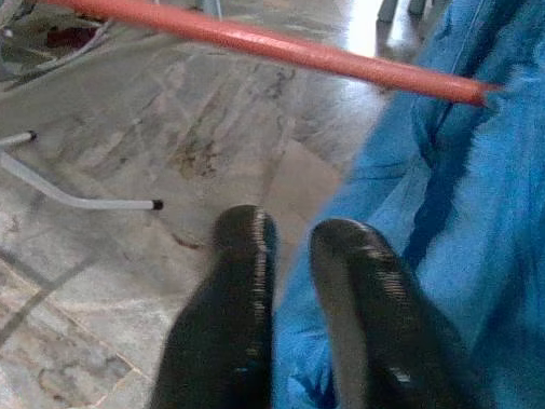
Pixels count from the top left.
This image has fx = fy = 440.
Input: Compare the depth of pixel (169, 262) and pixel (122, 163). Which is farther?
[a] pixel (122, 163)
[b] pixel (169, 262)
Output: [a] pixel (122, 163)
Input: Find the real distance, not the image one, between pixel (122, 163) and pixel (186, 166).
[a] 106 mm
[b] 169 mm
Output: [b] 169 mm
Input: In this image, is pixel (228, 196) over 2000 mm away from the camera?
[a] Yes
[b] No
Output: [b] No
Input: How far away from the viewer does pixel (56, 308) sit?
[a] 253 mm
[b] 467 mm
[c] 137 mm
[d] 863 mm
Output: [d] 863 mm
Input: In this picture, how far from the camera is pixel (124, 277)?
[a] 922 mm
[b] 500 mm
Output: [a] 922 mm
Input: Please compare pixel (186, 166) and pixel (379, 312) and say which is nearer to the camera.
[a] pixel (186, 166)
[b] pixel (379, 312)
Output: [b] pixel (379, 312)
